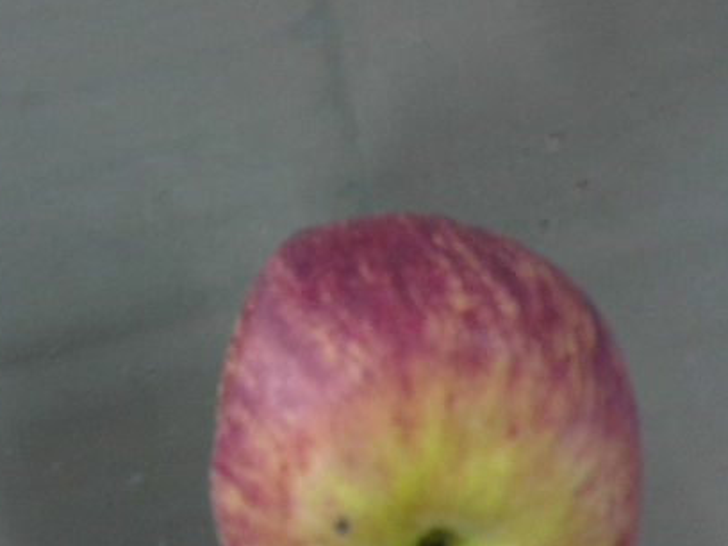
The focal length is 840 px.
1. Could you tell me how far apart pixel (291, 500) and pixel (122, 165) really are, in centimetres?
12.2 cm
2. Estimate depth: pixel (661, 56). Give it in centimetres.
20.9 cm
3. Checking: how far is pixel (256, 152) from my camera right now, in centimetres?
20.5 cm
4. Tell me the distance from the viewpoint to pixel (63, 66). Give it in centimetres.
19.7 cm
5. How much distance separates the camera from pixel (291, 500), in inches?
4.2 in
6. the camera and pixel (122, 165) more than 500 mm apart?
no
